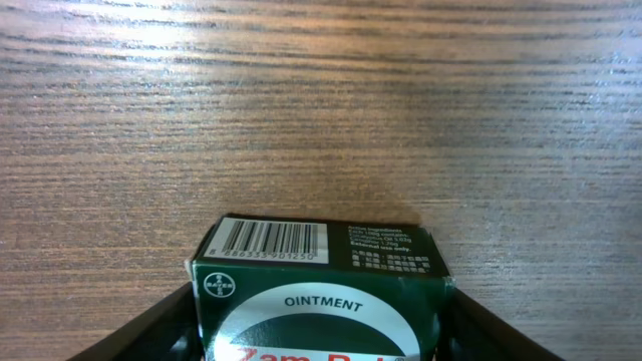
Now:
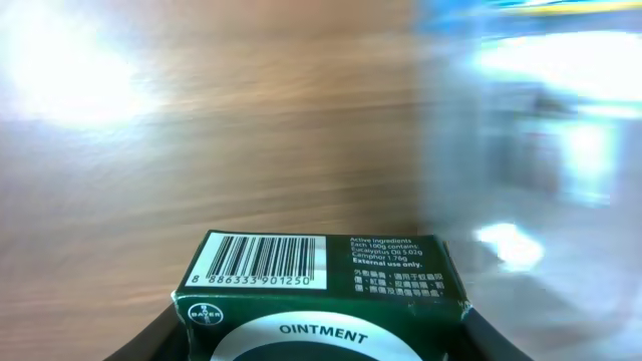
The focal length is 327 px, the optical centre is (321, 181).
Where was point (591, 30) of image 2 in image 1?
out of view
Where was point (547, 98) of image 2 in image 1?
out of view
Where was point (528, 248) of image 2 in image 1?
out of view
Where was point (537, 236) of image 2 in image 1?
out of view
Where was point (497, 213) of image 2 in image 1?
out of view
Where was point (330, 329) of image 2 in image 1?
moved
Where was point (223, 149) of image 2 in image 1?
[519, 175]
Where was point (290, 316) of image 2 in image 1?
moved
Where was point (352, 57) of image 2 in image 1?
out of view
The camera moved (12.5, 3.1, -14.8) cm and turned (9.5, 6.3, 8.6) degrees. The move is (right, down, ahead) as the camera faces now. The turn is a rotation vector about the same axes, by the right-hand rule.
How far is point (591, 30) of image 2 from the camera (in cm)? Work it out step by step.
Same point in image 1: out of view, so can't triangulate
Depth ≈ 27.8 cm
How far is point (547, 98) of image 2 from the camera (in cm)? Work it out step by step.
Same point in image 1: out of view, so can't triangulate
Depth ≈ 28.6 cm
